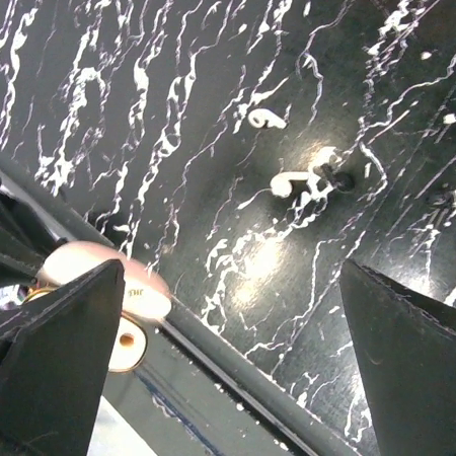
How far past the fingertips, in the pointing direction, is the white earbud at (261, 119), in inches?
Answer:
7.8in
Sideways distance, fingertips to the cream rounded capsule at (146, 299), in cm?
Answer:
left: 3.5cm
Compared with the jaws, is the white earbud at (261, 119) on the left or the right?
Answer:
right
